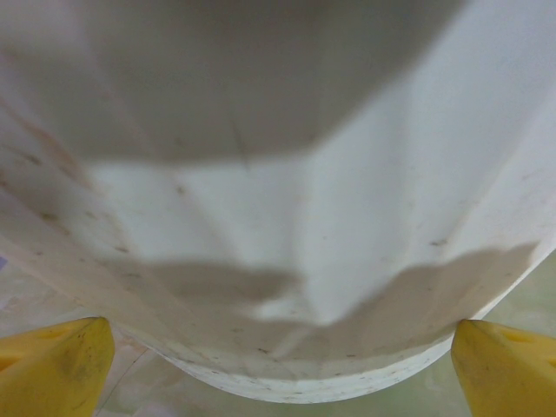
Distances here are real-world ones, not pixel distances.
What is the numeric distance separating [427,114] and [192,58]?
1.11 inches

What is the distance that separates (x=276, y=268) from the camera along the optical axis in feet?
0.195

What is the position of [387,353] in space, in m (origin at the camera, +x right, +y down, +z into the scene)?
(0.030, 0.040, 0.093)

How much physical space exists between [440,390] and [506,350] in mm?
76

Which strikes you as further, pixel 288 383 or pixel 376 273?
pixel 288 383

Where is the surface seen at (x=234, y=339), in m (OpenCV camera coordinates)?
(-0.010, 0.031, 0.081)

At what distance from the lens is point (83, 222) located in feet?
0.184

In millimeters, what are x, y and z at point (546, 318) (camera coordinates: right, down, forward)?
(120, 49, 151)

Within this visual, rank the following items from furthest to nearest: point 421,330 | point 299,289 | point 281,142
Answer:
point 421,330 > point 299,289 > point 281,142

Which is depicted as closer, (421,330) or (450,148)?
(450,148)

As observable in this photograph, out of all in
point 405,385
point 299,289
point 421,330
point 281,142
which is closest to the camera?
point 281,142

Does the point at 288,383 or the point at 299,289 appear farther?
the point at 288,383

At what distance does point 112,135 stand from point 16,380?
0.171 feet

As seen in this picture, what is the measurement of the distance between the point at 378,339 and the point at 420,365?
0.146ft

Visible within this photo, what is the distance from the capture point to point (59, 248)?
0.065 meters

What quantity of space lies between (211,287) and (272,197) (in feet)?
0.086

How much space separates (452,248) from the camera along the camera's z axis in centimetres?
6.0

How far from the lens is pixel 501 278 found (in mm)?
78

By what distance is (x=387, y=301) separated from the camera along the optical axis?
70 mm

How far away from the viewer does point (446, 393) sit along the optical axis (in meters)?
0.134

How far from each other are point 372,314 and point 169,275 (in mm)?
43

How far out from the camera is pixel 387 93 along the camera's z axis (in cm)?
3.9

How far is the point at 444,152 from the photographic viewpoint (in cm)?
4.5
